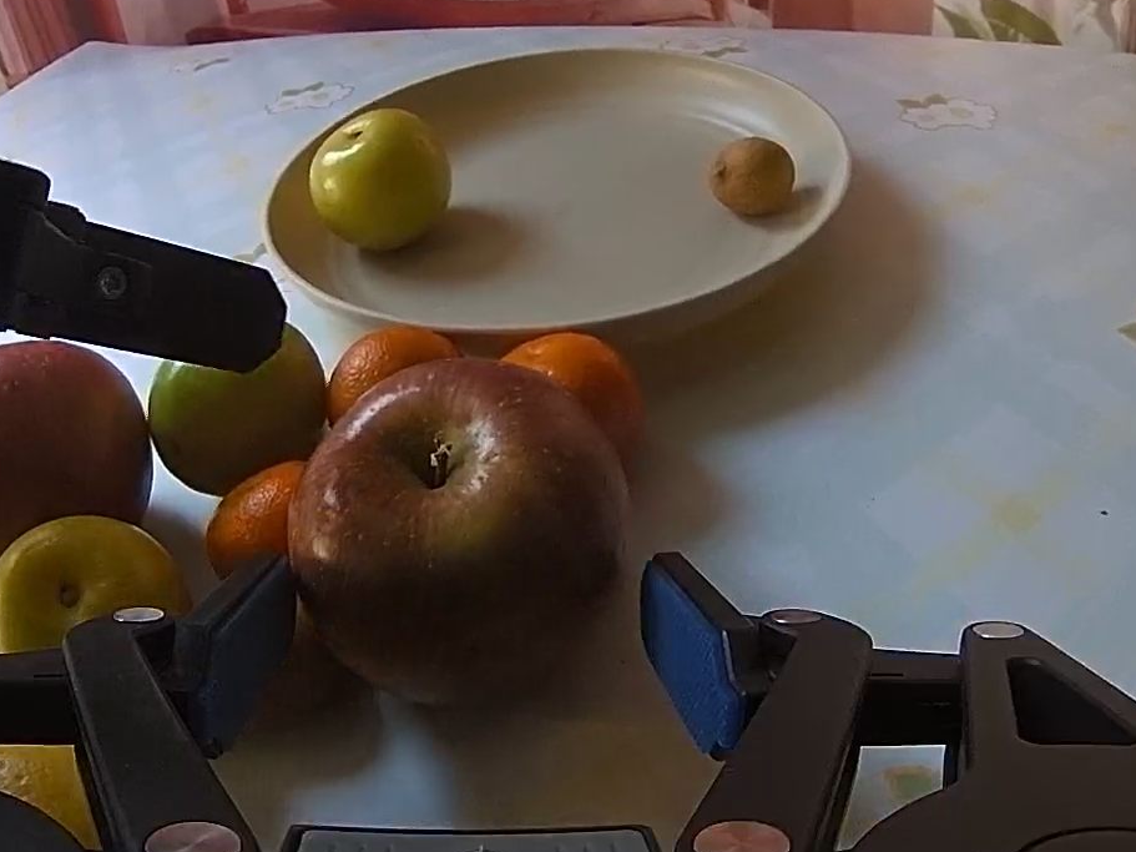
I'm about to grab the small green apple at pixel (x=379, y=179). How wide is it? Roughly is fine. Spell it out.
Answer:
two inches
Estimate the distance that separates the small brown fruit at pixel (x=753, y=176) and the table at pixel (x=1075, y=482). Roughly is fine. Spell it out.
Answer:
five inches
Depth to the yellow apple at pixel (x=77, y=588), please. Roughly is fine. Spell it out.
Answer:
seven inches
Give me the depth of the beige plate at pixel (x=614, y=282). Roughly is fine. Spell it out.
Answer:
eleven inches
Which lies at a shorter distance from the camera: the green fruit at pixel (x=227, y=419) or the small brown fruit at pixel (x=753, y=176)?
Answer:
the green fruit
